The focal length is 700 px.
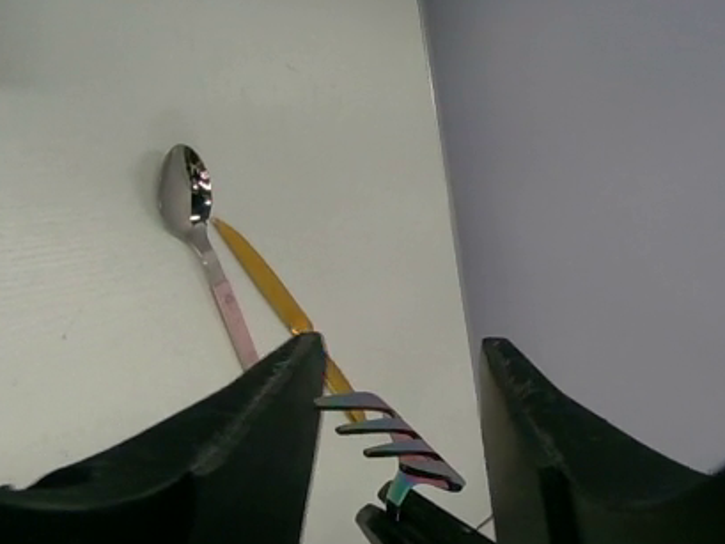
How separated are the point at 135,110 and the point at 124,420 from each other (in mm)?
197

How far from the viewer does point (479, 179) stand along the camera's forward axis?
2.367ft

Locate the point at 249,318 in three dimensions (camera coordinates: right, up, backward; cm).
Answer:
(-8.1, -3.4, -51.5)

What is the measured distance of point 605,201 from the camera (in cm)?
63.2

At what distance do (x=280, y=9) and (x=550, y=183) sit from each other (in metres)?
0.30

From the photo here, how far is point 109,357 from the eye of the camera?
43.9 cm

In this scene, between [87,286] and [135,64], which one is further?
[135,64]

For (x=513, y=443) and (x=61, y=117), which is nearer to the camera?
(x=513, y=443)

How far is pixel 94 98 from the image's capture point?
1.448ft

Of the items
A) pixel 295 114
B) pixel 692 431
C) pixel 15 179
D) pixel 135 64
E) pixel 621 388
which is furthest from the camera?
pixel 621 388

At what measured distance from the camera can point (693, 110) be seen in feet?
1.85

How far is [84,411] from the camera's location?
0.43m

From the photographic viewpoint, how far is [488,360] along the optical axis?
124 millimetres

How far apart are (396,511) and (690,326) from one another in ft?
1.63

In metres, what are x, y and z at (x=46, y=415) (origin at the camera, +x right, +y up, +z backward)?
(-0.179, -0.082, -0.412)

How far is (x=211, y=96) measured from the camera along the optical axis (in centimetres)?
50.1

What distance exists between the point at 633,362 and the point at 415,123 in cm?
31.0

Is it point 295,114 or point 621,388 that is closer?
point 295,114

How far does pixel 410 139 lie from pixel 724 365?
0.35 meters

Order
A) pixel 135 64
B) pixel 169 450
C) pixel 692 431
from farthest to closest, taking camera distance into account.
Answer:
pixel 692 431
pixel 135 64
pixel 169 450

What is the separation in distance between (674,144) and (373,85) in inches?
10.65

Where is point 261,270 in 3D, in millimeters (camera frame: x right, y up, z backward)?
(-73, 1, -522)

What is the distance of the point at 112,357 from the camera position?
44.1cm
